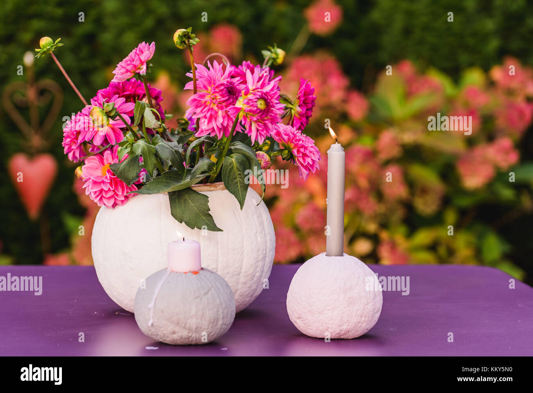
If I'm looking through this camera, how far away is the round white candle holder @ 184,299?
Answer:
Looks like 1064 mm.
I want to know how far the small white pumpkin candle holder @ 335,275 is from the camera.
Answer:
It's about 1098 mm away.
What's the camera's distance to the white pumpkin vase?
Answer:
About 1150 mm from the camera.
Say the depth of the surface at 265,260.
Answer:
Somewhere near 1204 mm.
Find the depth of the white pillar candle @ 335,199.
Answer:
Its depth is about 1140 mm.
